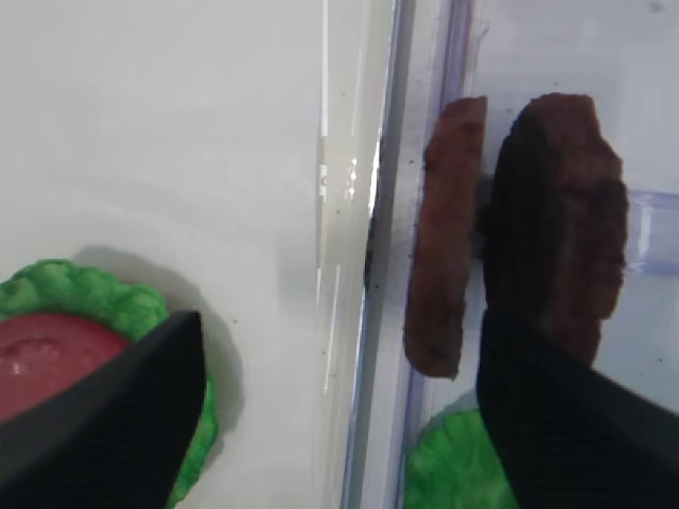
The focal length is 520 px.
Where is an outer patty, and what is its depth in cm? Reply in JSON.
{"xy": [439, 275], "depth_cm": 12.8}
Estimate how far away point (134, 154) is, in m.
0.22
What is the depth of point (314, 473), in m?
0.24
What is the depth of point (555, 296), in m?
0.13
